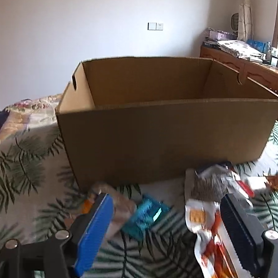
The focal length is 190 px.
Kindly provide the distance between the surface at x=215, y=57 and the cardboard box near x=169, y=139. About 194.7 cm.
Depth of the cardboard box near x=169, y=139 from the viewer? About 21.5 cm.
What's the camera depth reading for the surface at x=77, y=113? About 17.5 cm.
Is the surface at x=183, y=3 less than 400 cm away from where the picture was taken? Yes.
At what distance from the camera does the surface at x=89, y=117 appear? About 17.9 cm.
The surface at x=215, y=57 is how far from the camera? About 177.8 cm.
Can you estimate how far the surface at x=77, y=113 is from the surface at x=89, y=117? About 1.2 cm.
